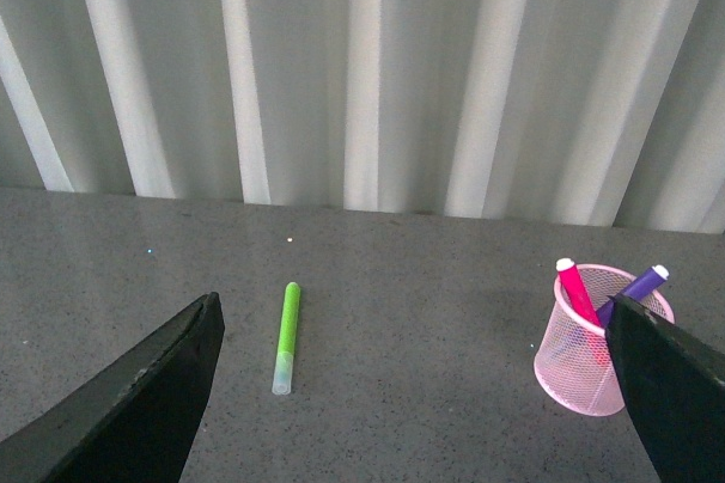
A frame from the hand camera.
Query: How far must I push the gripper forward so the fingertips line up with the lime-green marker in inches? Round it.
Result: Around 10 in
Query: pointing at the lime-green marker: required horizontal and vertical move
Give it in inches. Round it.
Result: Left 3 in, down 10 in
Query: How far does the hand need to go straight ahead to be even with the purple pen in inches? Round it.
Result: Around 9 in
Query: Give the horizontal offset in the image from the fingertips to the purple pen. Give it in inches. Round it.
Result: Right 9 in
